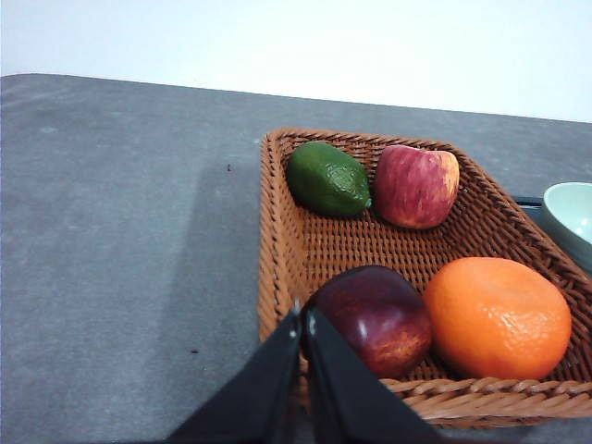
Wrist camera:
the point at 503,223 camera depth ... 12.8in
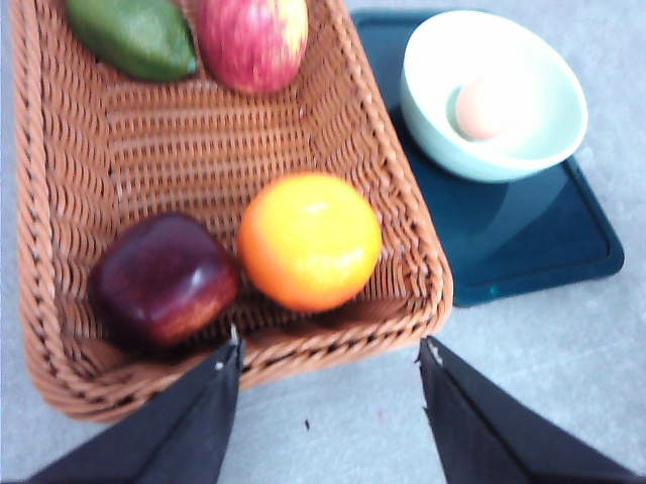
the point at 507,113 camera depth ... 14.3in
